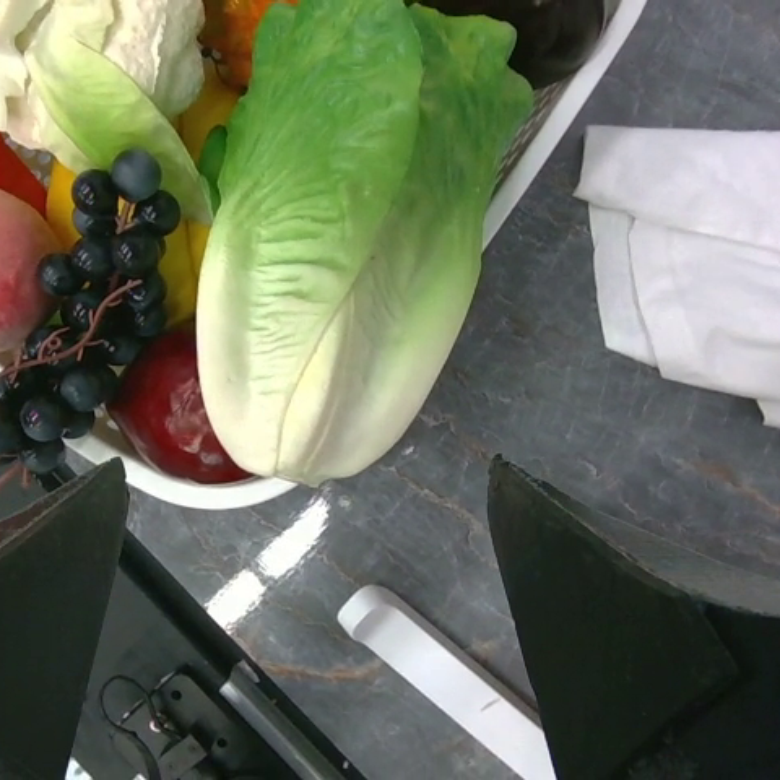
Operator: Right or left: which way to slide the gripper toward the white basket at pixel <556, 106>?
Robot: right
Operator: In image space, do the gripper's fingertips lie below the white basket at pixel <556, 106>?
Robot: yes
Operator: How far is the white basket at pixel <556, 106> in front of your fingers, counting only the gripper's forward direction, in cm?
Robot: 18.2
